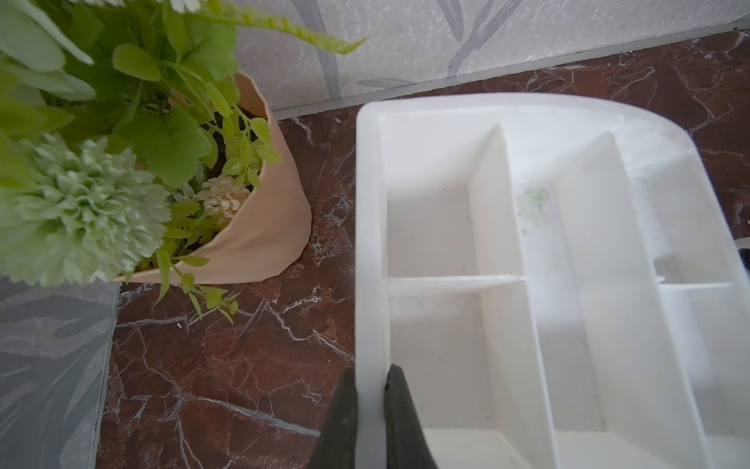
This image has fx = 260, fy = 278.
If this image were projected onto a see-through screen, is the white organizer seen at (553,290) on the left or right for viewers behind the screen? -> left
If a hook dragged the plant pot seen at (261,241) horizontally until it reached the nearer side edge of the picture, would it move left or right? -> left
